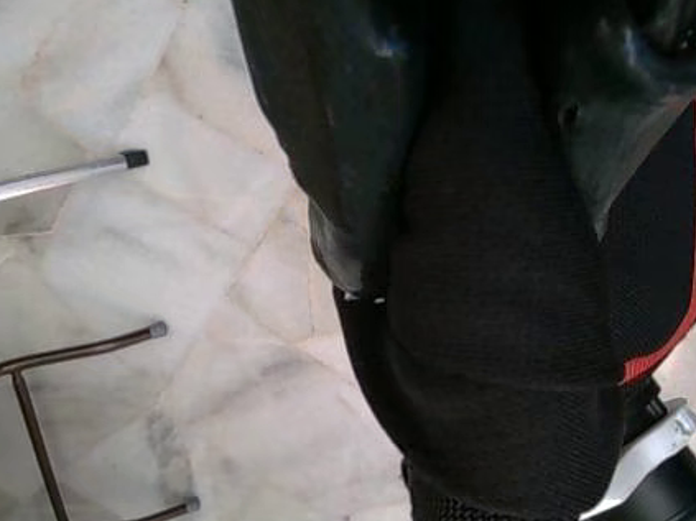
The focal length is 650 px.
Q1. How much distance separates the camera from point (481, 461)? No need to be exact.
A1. 7 centimeters

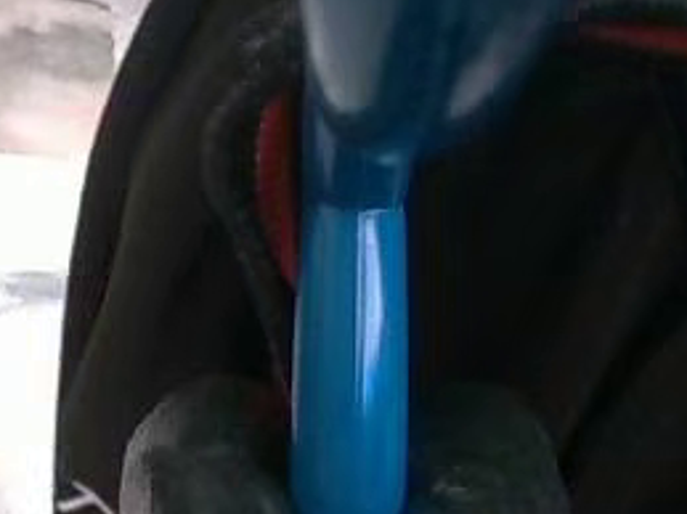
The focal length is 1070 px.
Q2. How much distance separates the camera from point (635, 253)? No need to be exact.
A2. 12 centimeters

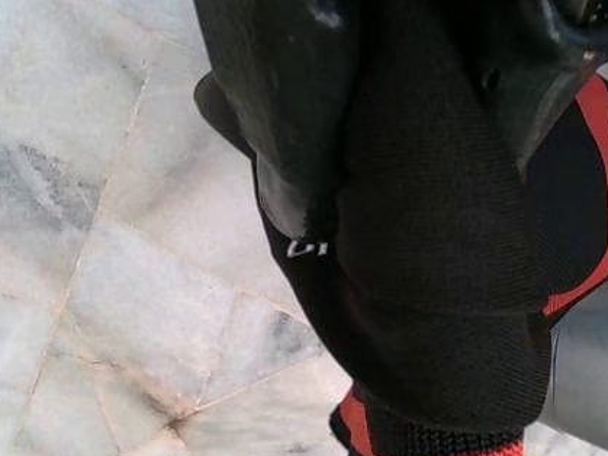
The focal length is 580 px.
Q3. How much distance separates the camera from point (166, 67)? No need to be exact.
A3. 77 centimeters

